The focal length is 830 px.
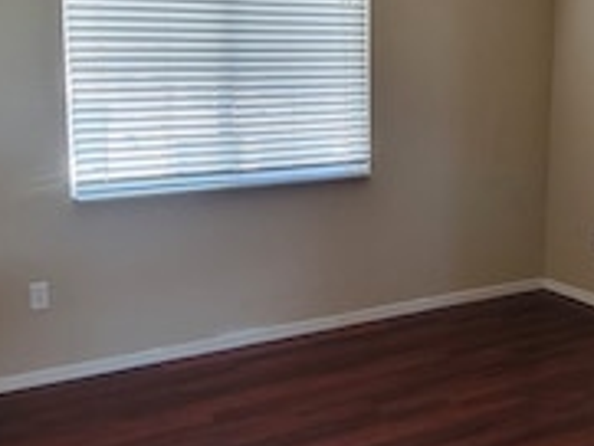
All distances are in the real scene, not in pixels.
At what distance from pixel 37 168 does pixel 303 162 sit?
118 centimetres

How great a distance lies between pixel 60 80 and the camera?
134 inches

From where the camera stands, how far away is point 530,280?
15.6 feet

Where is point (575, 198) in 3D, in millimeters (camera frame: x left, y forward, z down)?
(-1586, 4495, -142)

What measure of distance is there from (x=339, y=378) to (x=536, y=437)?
35.5 inches

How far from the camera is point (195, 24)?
11.7 ft

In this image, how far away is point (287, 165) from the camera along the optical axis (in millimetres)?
3925

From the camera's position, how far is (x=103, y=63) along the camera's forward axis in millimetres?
3441

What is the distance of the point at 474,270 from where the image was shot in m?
4.54

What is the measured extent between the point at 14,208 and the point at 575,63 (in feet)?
9.56

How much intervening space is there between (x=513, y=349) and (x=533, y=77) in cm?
156

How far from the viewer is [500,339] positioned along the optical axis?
13.1 ft

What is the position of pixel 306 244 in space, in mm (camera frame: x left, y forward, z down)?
(-73, 4049, 90)

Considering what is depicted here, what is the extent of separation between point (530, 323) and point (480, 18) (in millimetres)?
1618

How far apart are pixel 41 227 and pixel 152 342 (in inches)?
28.1

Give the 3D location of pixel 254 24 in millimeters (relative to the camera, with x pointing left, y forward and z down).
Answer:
(173, 3703, -904)

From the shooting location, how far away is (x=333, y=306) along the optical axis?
13.7 ft

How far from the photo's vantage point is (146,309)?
376cm
